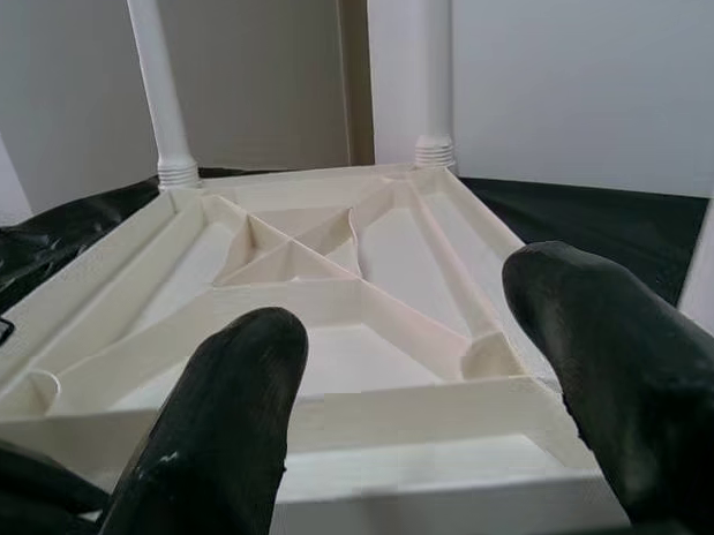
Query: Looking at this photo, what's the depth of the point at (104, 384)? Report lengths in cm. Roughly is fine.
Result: About 23cm from the camera.
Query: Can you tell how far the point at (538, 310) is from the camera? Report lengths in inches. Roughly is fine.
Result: Close to 3in.
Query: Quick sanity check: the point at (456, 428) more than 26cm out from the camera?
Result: No
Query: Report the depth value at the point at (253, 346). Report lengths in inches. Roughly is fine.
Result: Looks like 3in.
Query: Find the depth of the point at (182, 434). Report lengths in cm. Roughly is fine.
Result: The camera is 6cm from the point at (182, 434).
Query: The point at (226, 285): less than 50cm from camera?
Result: Yes
